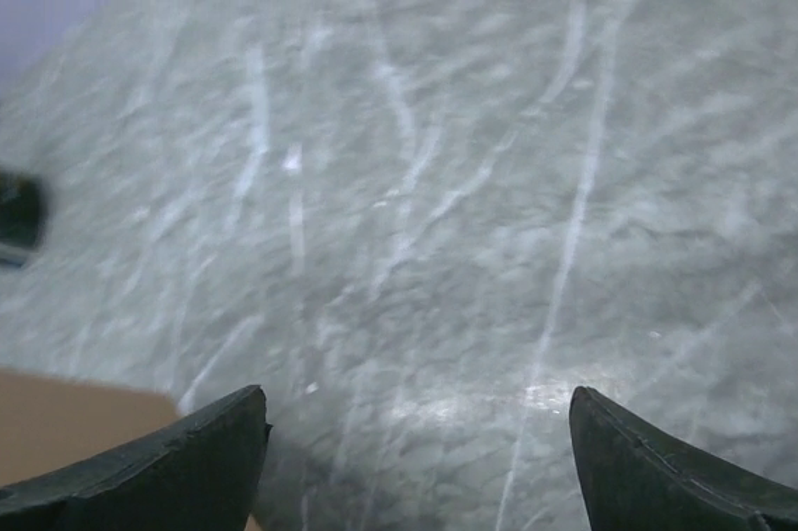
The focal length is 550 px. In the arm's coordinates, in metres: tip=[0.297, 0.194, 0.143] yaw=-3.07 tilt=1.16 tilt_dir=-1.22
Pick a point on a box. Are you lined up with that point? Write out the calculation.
Box: pixel (40, 424)
Where the gripper would land if lowered vertically: (578, 423)
Gap right in the image ≈ -0.214 m
Gap up in the image ≈ -0.003 m
Image right, in the arm's axes = (cos(yaw), sin(yaw)) = (cos(-3.07), sin(-3.07)) = (-0.997, -0.072)
Image up, in the arm's axes = (-sin(yaw), cos(yaw)) = (0.072, -0.997)
Move = gap right × image right + gap up × image up = -0.214 × (-0.997, -0.072) + (-0.003) × (0.072, -0.997) = (0.213, 0.018) m
Target = tip + move = (0.297, 0.194) + (0.213, 0.018) = (0.510, 0.212) m
Length of the move = √(0.213² + 0.018²) = 0.214 m
Lined up (within 0.02 m)? 0.214 ≥ 0.02, so no
